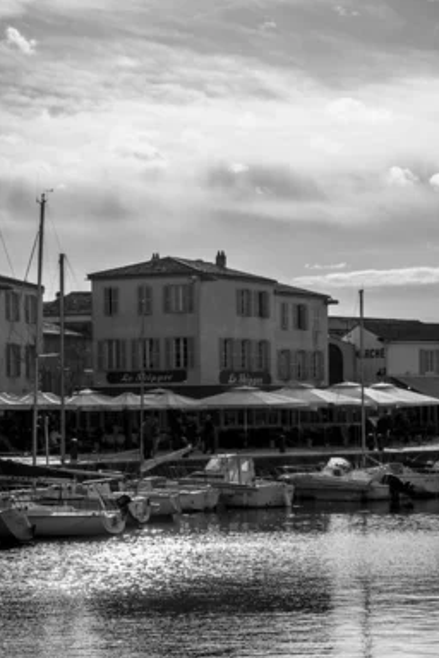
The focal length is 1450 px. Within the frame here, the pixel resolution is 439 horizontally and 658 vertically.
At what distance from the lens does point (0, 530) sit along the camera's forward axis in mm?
48353

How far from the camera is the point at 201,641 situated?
30237mm

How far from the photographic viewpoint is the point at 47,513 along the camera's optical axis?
2019 inches

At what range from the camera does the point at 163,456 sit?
66483 mm

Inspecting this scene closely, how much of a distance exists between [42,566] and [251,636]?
553 inches

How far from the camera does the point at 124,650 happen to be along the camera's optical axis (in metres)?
29.6

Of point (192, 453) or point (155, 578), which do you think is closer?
point (155, 578)

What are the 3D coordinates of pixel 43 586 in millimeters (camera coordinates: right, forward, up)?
(-4708, 39053, -6920)

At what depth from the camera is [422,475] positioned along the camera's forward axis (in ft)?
224

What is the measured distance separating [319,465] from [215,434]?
18.4ft

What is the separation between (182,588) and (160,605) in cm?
312

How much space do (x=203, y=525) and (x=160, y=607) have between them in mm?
21386

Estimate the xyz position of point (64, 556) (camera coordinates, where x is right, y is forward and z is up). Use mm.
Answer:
(-4937, 46372, -7237)

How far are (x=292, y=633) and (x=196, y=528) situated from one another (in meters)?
24.5

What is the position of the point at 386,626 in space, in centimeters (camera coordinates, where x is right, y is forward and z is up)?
(368, 3190, -656)

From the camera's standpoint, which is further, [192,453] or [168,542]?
[192,453]

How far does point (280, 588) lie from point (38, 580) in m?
6.86

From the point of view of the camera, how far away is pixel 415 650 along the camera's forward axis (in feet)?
93.8

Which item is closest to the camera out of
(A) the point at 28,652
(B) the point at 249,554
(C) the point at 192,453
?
(A) the point at 28,652

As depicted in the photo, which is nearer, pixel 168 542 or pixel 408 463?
pixel 168 542

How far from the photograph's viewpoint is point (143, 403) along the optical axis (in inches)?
2753

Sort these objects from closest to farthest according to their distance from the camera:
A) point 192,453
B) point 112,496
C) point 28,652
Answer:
1. point 28,652
2. point 112,496
3. point 192,453

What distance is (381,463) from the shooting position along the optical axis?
74.3 metres
